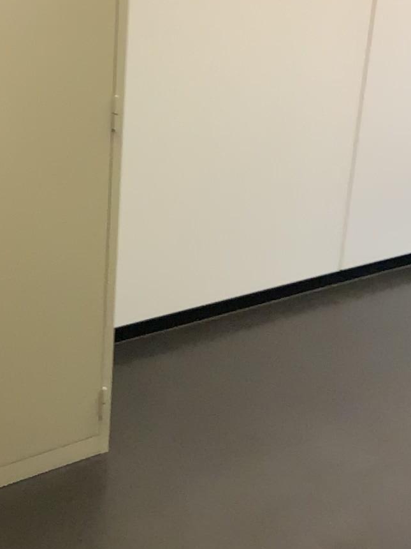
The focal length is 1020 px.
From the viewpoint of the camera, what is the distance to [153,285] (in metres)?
3.34

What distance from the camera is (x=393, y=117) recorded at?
149 inches

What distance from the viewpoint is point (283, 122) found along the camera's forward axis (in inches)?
136

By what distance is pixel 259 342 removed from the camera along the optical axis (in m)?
3.47

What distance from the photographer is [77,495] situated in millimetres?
2610

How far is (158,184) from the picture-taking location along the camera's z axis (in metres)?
3.20

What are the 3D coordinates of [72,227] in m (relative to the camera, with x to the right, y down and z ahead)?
(-0.32, -0.11, 2.46)

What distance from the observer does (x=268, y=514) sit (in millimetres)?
2611

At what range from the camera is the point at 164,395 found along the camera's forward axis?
3105mm

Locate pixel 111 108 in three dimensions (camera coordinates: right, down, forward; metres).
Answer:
(-0.22, -0.39, 2.39)

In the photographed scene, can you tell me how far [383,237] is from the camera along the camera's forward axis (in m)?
3.99
